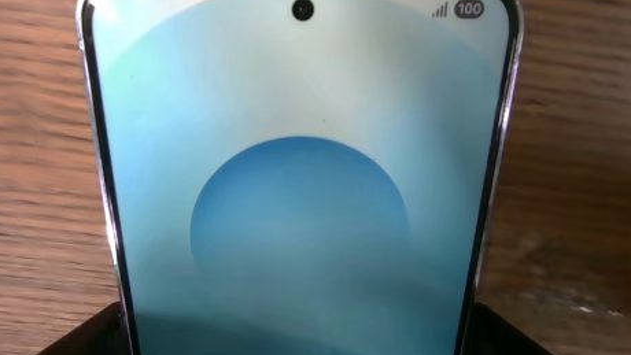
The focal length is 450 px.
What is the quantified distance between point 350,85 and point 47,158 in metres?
0.062

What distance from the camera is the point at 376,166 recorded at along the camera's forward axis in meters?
0.076

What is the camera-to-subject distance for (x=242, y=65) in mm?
69

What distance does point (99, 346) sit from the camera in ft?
0.250

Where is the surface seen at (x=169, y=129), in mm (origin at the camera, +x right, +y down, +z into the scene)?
(-24, -8, 72)

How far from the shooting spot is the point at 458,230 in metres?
0.082

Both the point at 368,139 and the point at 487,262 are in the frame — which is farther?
the point at 487,262

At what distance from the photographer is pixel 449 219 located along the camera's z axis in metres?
0.081

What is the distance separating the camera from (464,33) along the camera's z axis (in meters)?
0.070

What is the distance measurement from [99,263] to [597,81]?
0.353 feet

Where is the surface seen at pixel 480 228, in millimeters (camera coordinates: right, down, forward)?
(30, 9, 82)

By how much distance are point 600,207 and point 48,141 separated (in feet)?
0.371

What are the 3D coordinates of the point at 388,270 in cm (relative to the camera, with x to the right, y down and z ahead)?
(1.4, 1.7, 8.4)

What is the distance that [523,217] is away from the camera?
0.094 metres

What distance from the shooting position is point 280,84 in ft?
0.231

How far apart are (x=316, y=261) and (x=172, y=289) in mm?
28

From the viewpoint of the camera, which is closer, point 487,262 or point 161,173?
point 161,173

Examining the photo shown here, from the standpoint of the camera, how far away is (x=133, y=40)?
0.221 feet

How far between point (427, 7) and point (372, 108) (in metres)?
0.017
